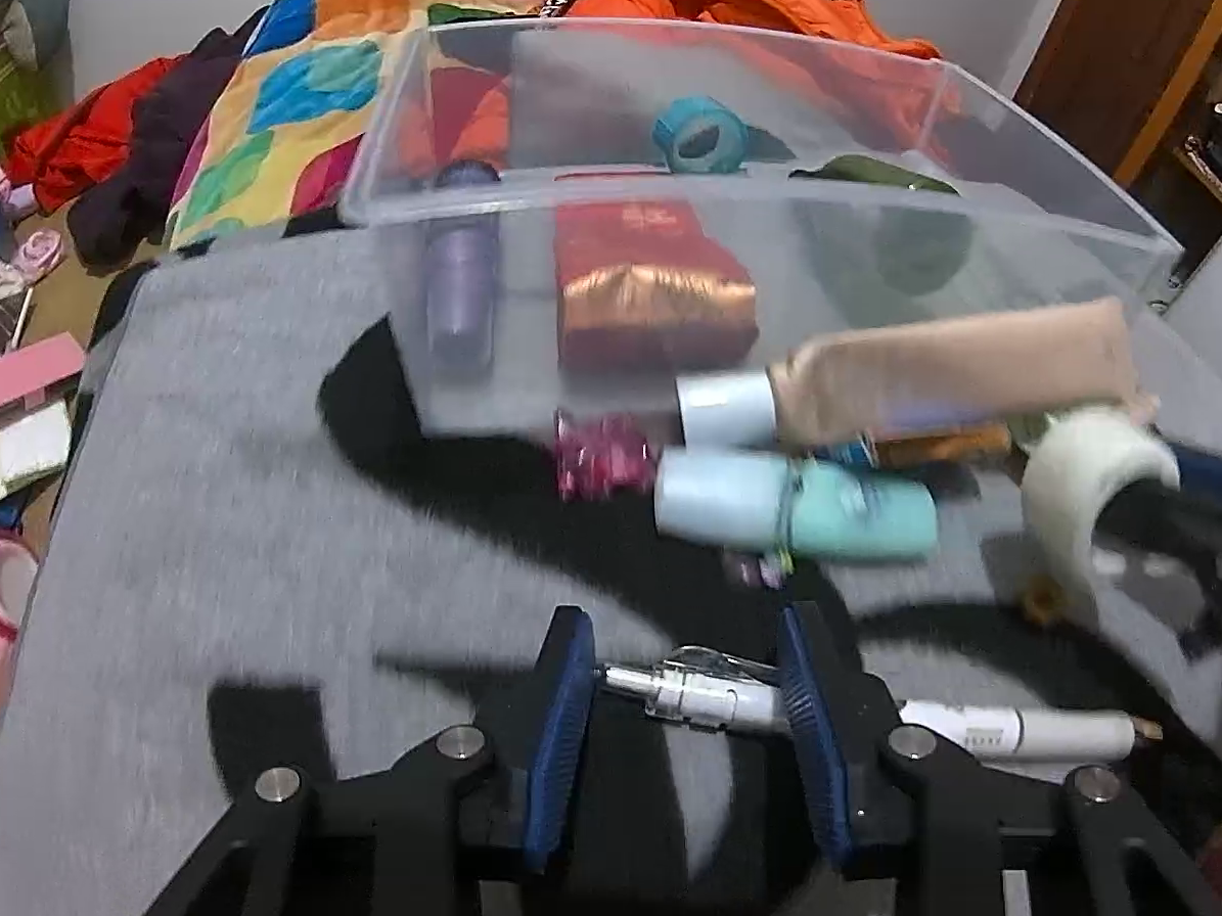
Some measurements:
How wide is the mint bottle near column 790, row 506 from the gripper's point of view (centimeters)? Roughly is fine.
2 cm
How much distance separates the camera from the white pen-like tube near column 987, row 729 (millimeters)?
119 mm
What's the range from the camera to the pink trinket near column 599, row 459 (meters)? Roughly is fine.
0.15 m
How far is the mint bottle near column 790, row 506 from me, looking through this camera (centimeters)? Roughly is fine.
15 cm
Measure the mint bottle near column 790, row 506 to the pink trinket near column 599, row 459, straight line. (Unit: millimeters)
48 mm
